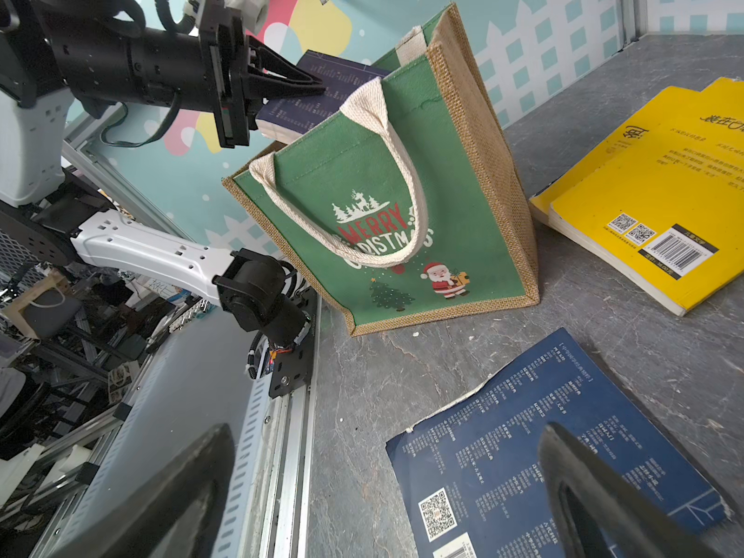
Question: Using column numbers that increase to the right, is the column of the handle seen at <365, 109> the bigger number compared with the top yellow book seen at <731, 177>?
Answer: no

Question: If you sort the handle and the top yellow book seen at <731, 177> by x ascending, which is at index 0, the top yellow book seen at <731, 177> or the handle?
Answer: the handle

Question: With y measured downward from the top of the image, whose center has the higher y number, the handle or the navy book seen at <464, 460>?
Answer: the navy book

